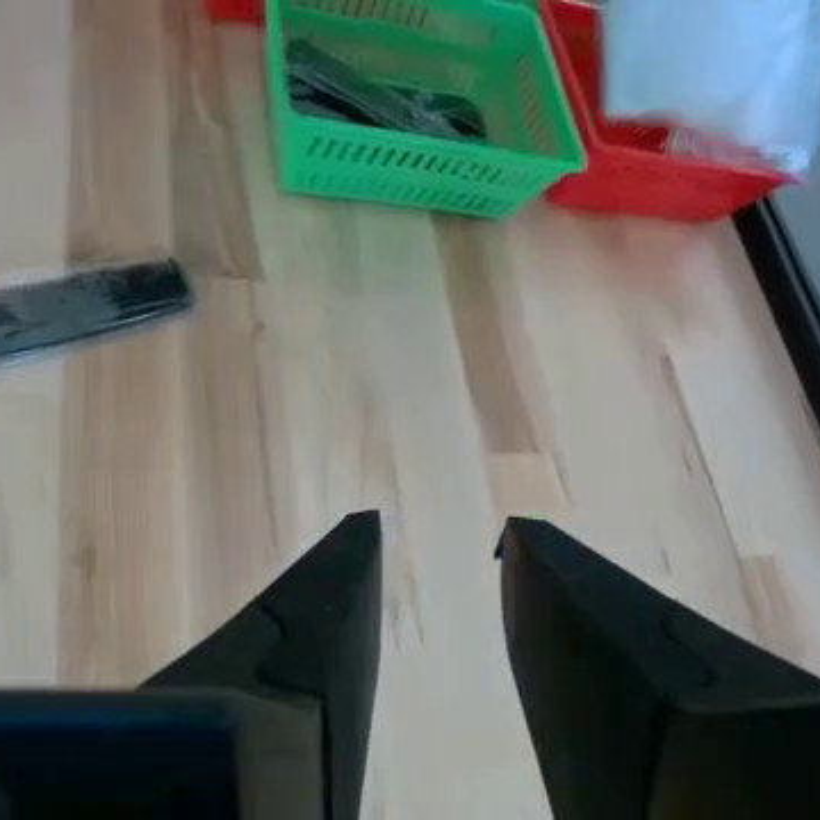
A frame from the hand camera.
> If you stood in front of the camera facing into its lens, which hand would be on the side of the white plastic-wrapped packet at x=718, y=64: left or right?
left
> Suppose two grippers wait at opposite side edges of the image. Which one, left or right, has the shorter reach to the white plastic-wrapped packet at x=718, y=64?
right
